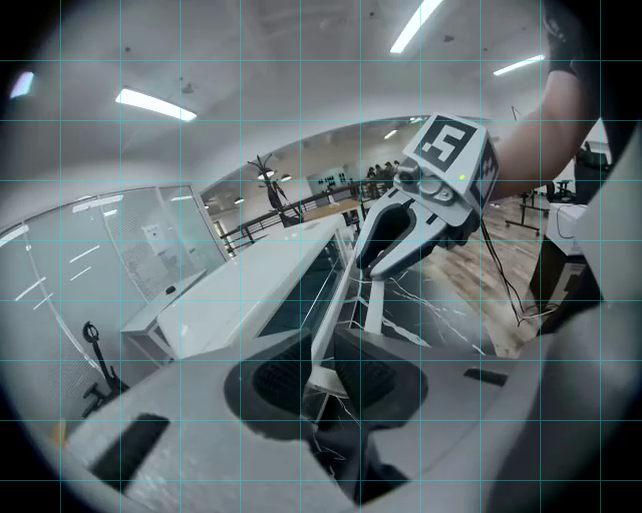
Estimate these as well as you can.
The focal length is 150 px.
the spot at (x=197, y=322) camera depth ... 14 cm.
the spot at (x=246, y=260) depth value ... 29 cm.
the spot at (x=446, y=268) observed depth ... 141 cm.
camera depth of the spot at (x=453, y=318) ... 28 cm.
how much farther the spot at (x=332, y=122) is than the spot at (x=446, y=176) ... 225 cm.
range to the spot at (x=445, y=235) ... 12 cm.
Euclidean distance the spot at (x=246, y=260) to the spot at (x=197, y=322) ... 17 cm.
